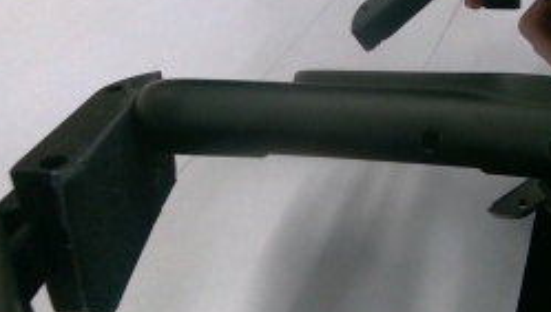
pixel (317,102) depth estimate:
9 centimeters
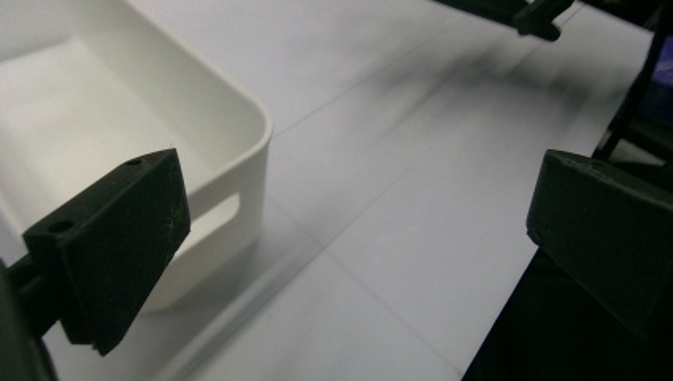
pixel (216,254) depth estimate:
18 centimeters
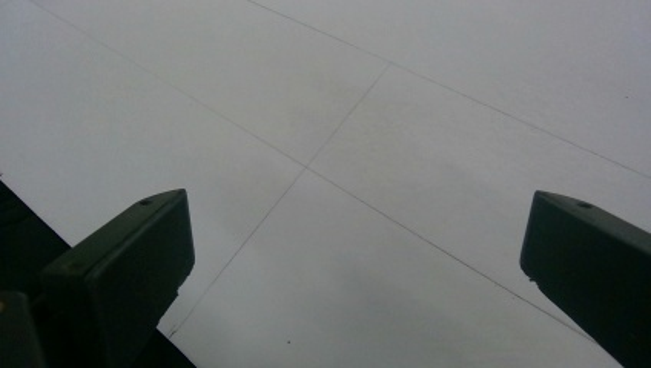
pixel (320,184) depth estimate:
19 centimeters
